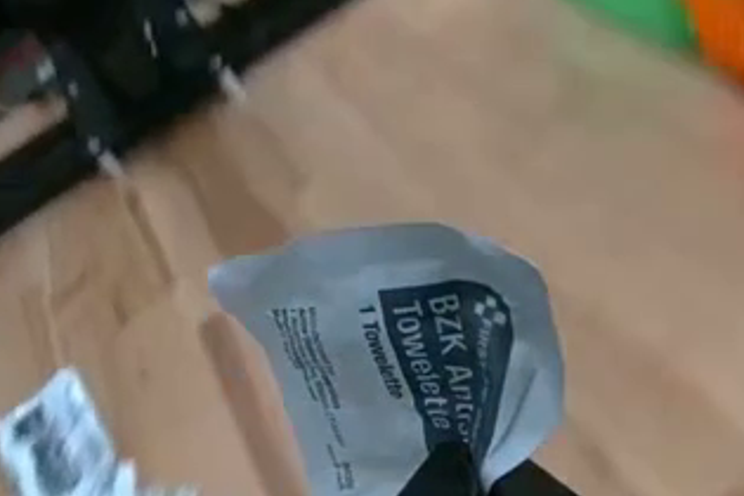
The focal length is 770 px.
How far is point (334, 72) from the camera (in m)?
0.534
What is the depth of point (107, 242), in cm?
51.4
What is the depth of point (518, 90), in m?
0.447
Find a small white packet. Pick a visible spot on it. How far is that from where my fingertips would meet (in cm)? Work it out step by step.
Where the fingertips would meet: pixel (485, 471), depth ≈ 10.9 cm
Small white packet: pixel (53, 442), depth ≈ 41.2 cm
Forward = object depth − fingertip depth = 41.2 − 10.9 = 30.3 cm
Right of the fingertips ≈ -20.4 cm
Down from the fingertips ≈ 3.7 cm
Straight-line distance = √(forward² + right² + down²) = √(30.3² + (-20.4)² + 3.7²) = 36.7 cm
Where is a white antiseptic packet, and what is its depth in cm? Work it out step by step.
Pixel: (393, 312)
Edge pixels: (284, 395), (548, 313)
Size in pixels = √((548 − 284)² + (395 − 313)²) = 276 px
Actual size ≈ 4.1 cm
Distance from the camera = focal length × actual size ÷ size in pixels = 770 × 4.1 ÷ 276 = 11.4 cm
